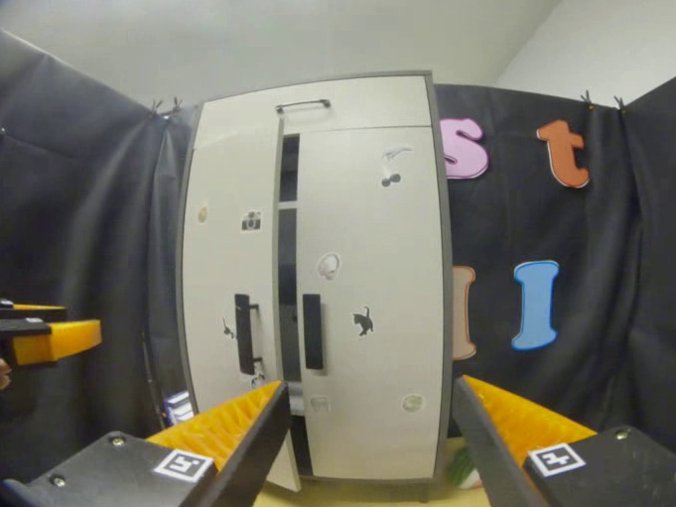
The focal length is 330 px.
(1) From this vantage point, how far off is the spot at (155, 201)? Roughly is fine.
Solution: approx. 102 cm
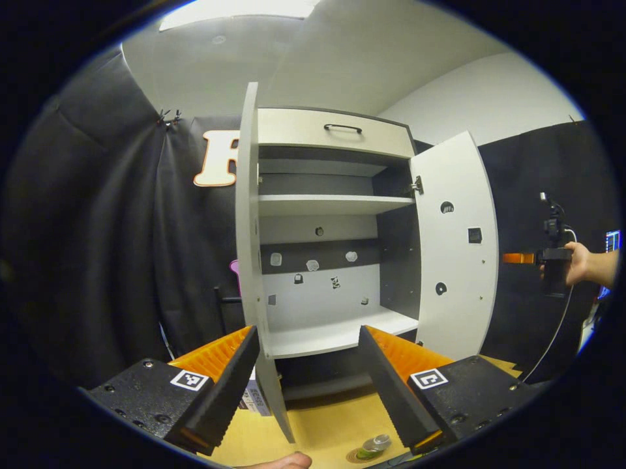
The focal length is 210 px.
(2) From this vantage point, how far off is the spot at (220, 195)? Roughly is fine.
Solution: approx. 75 cm
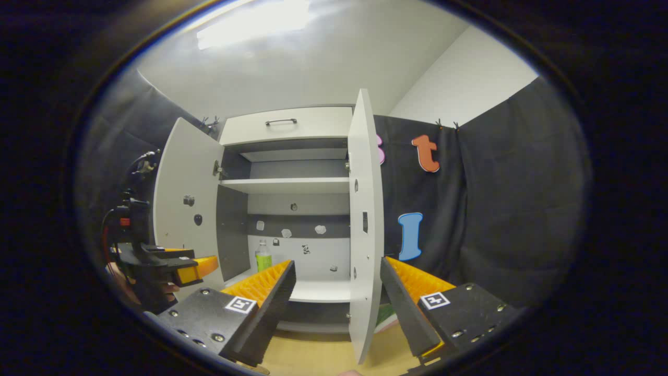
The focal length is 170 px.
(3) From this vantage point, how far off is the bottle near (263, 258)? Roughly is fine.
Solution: approx. 59 cm
